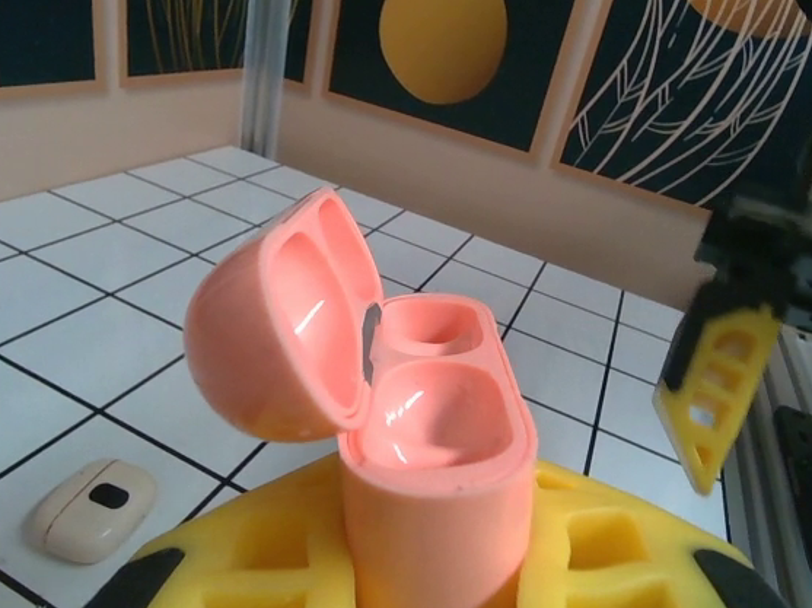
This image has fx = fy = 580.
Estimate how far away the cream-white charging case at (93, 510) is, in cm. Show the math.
Real span ≈ 4.3 cm
Endpoints: (65, 482), (123, 541)
Apparent span = sqrt((123 - 65)^2 + (541 - 482)^2) = 83 px
Distance from the camera = focal length * real span / apparent span = 580 * 4.3 / 83 = 30.0 cm
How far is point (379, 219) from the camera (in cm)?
74.0
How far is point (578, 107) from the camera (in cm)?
71.8
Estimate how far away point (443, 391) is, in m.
0.073
